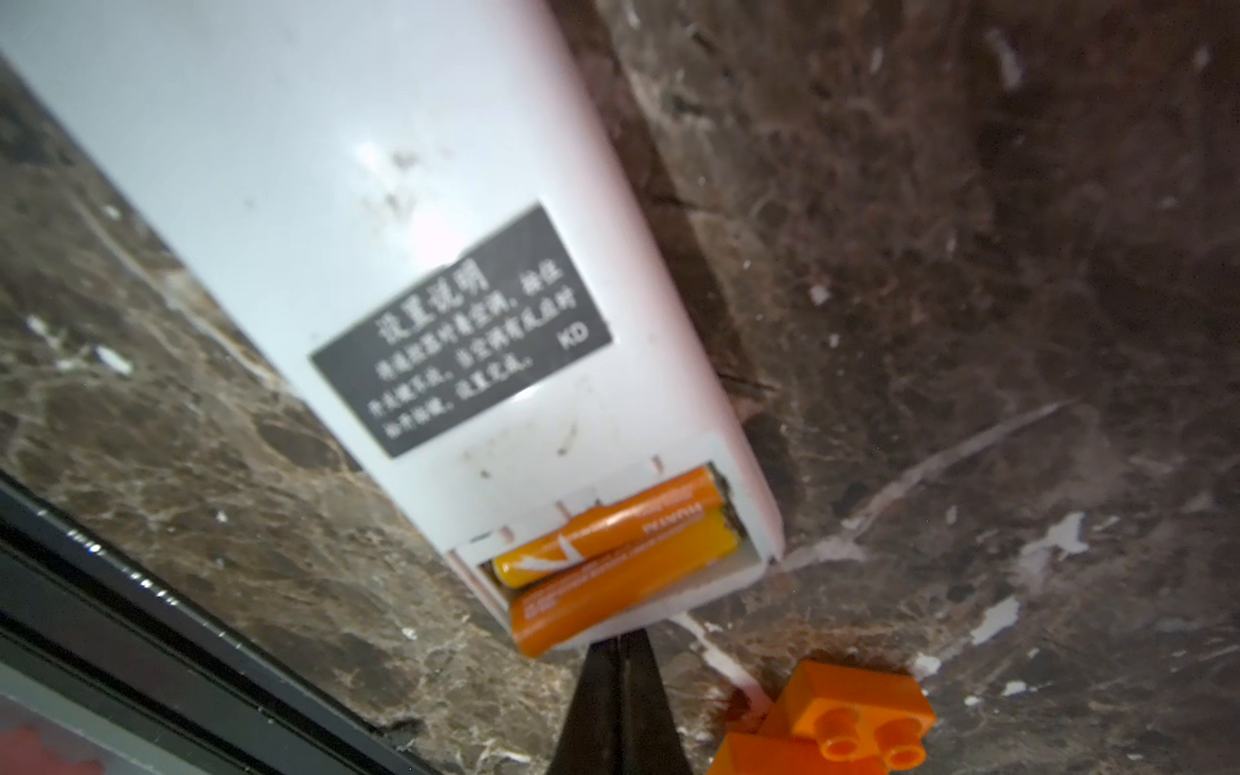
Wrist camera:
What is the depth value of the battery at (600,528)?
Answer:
Around 2.7 inches
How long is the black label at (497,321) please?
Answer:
Around 1.4 inches
